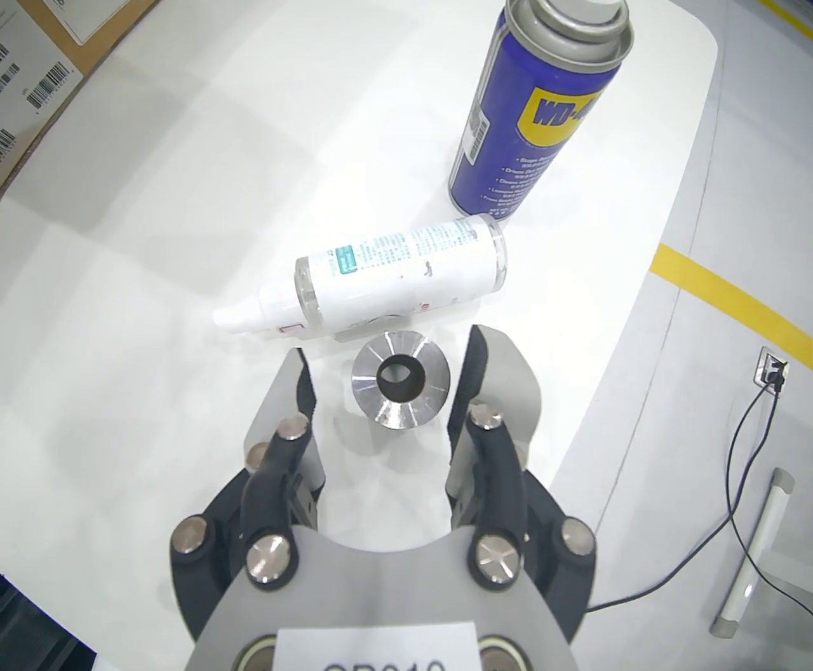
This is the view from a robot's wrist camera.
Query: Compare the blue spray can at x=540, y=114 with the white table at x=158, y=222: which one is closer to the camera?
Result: blue spray can
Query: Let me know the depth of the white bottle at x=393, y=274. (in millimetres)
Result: 129
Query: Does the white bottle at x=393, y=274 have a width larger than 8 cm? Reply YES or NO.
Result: NO
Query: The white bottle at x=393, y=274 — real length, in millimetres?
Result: 137
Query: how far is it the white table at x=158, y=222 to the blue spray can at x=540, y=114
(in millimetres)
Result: 201
